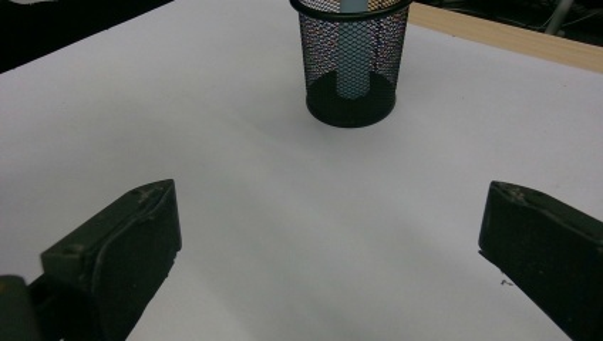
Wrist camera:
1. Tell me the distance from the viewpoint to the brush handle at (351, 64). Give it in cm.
About 22.2 cm.
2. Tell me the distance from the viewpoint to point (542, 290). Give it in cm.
About 7.1 cm.
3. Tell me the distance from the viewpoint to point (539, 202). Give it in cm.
About 7.2 cm.
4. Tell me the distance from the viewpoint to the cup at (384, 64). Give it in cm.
About 23.0 cm.
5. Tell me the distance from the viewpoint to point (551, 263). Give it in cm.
About 6.9 cm.
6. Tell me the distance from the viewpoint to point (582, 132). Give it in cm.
About 23.8 cm.
